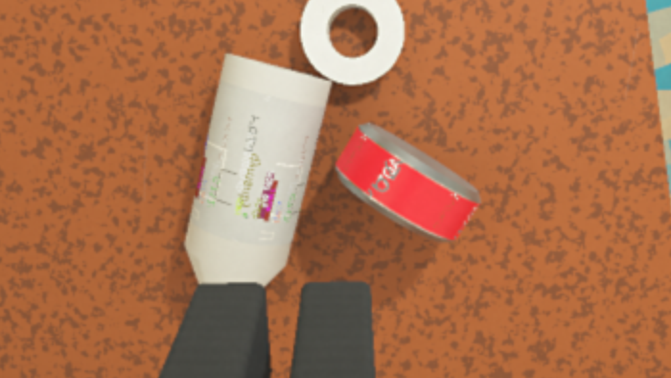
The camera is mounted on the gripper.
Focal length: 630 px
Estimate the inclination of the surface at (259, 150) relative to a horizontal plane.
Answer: 9 deg
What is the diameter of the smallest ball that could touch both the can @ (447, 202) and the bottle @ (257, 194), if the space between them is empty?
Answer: 16 millimetres
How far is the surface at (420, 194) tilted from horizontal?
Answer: 7 deg
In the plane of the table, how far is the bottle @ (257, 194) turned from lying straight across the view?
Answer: 76 deg
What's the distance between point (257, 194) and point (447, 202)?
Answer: 108 millimetres
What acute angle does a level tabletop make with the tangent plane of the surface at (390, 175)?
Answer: 20 deg
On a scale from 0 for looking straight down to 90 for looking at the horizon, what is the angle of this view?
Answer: 11 deg
